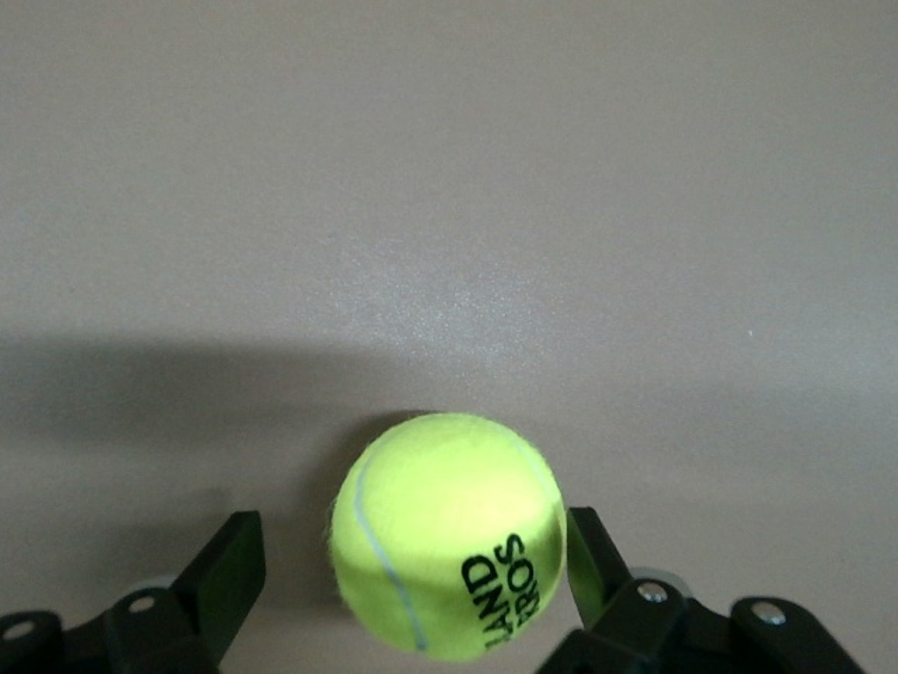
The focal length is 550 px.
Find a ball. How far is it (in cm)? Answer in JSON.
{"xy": [449, 548], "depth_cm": 12.8}
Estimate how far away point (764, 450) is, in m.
0.221
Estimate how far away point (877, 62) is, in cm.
24.0
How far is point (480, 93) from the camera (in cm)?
19.9
